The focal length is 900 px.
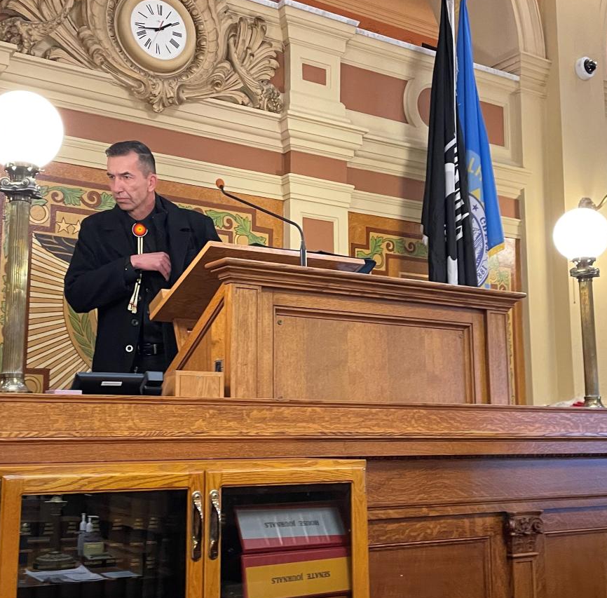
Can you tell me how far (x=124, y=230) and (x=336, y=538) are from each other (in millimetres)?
2002

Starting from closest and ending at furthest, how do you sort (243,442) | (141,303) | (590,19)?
(243,442)
(141,303)
(590,19)

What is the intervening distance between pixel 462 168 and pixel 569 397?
5.75 feet

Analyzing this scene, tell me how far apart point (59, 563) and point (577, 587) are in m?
1.44

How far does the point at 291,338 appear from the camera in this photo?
2.26 meters

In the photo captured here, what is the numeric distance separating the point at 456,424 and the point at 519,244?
3.93 meters

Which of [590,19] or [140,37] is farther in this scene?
[590,19]

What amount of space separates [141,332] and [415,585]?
1.65 metres

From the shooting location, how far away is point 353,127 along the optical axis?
5154mm

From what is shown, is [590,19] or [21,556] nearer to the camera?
[21,556]

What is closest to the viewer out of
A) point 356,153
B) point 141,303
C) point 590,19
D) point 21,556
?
point 21,556

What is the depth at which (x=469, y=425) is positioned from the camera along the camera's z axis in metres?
2.29

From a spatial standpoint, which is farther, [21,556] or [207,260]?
[207,260]

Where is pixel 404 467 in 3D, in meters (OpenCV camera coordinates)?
(0.25, 0.41, 2.19)

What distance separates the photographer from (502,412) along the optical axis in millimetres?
2359

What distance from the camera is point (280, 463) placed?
6.34ft

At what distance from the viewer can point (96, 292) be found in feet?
10.8

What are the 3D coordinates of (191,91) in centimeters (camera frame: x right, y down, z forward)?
(-59, -109, 470)

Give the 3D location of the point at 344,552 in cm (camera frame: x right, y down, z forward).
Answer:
(9, 56, 198)

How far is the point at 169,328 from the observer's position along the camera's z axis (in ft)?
11.1

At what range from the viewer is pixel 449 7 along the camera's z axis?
210 inches

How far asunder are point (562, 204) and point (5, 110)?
4.43m

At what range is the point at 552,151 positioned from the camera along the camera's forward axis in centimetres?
609
